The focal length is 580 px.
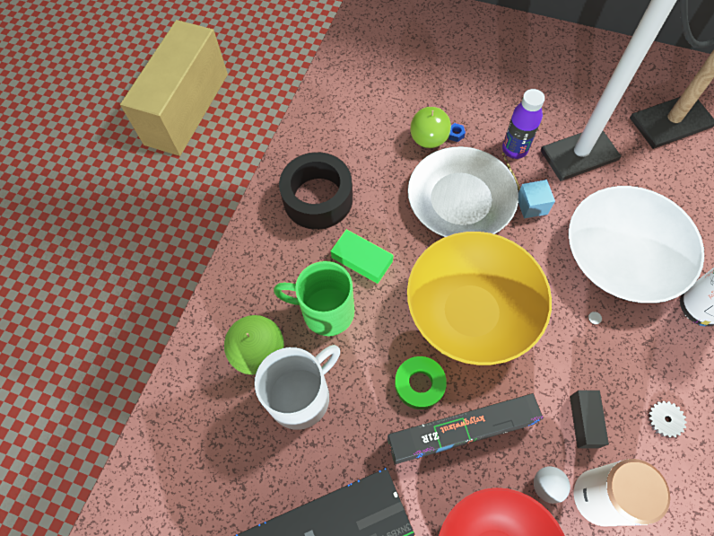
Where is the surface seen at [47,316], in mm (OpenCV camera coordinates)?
(-944, 148, 1753)

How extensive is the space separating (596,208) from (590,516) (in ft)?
1.425

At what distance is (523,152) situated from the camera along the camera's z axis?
3.038 feet

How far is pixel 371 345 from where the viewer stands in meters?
0.815

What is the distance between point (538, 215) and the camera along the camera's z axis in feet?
2.927

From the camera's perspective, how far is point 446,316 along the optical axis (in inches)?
32.52

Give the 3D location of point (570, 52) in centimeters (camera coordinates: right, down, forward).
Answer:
(38.2, -38.6, 103.4)

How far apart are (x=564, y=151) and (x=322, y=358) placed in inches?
20.65

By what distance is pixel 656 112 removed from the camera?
0.954 metres

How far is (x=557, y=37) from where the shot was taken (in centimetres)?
105.0

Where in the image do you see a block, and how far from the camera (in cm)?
(535, 198), 86.4 cm

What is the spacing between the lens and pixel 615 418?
76.4 centimetres

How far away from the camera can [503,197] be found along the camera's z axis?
2.940 feet

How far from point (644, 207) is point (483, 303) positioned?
0.950 ft

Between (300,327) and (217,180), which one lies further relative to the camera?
(217,180)

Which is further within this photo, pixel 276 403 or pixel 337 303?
pixel 337 303

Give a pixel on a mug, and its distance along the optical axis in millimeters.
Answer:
(295, 386), 789 millimeters

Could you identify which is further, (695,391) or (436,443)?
(695,391)

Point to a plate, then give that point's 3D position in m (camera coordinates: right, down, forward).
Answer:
(463, 192), at (0.168, -0.119, 0.912)

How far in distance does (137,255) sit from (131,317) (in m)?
0.209
